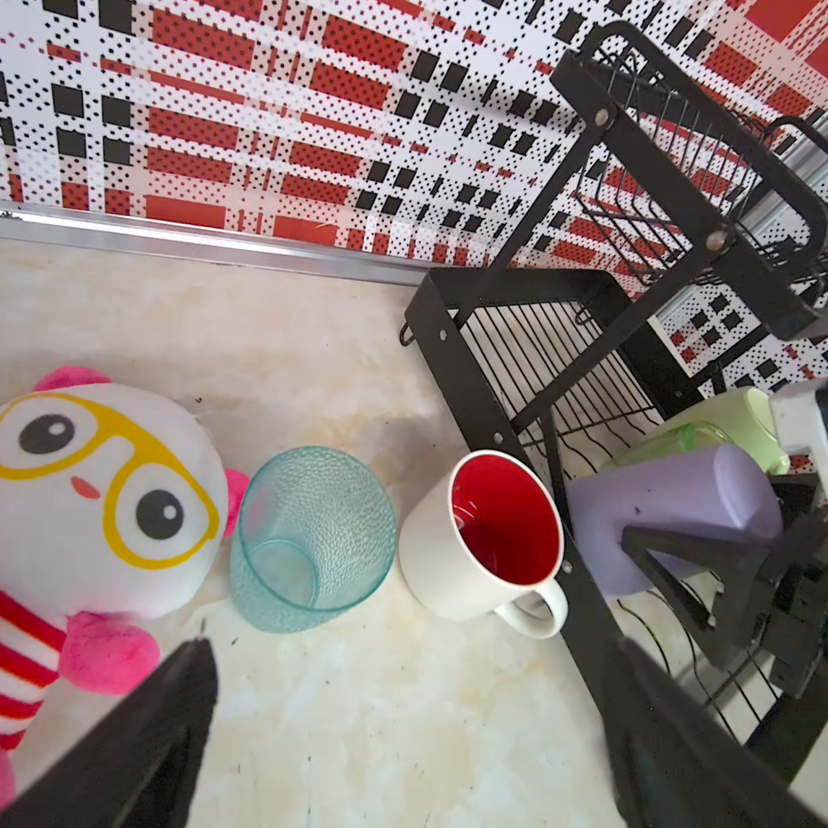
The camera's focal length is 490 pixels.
**Which gripper-frame move puts the fingers right at the black dish rack @ (644, 157)? Tell me briefly.**
About 0.131 metres right, 0.074 metres up and 0.228 metres forward.

**quick check: the white red-lined mug left or right of the tool tip
Tell me briefly.**
Right.

**How far sideways must you move the gripper to be aligned with the teal cup? Tell me briefly.**
I'd say 0.053 metres left.

**What's the remaining forward stroke to the teal cup? Tell me briefly.**
Roughly 0.171 metres ahead of the tips.

**Robot, how far forward along the approach axis is the white red-lined mug from your fingertips? Tell me briefly.**
0.209 metres ahead.

